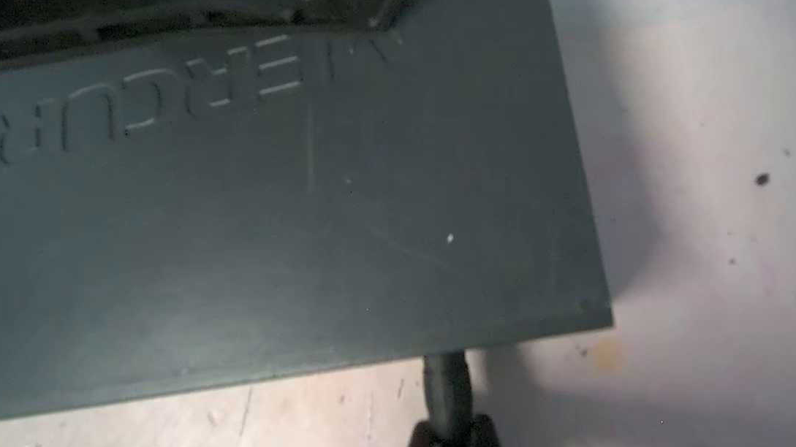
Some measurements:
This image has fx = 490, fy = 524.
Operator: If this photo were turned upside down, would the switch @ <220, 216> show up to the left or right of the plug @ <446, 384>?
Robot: right
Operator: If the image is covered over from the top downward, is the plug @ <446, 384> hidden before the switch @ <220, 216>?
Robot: no
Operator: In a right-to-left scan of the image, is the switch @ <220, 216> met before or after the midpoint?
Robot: after
